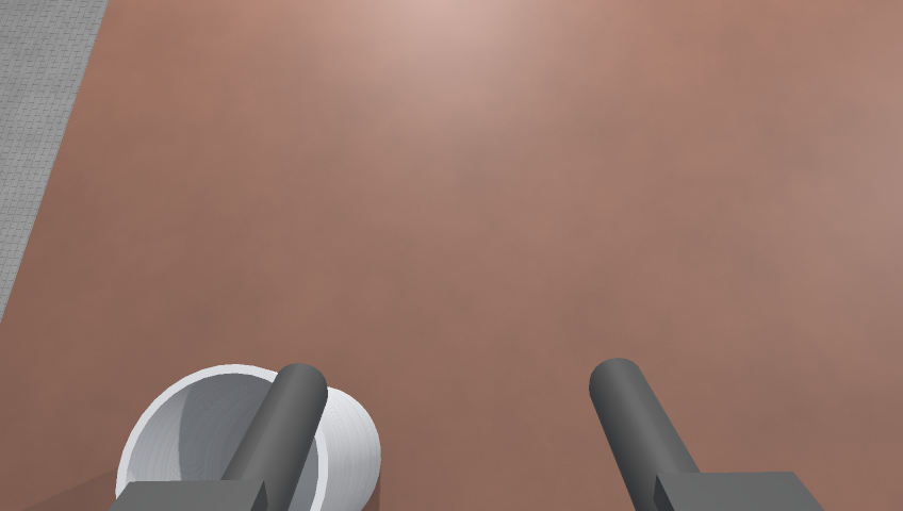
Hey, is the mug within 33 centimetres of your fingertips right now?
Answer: yes
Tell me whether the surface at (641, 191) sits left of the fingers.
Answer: no
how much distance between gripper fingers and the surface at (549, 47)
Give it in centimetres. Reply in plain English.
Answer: Close to 25.4 centimetres.
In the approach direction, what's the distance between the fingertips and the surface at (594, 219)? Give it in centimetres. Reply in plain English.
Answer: 16.6 centimetres or so.
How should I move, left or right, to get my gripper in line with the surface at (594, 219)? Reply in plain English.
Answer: Right, no doubt.
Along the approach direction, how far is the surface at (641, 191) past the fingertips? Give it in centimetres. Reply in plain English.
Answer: Approximately 17.5 centimetres.
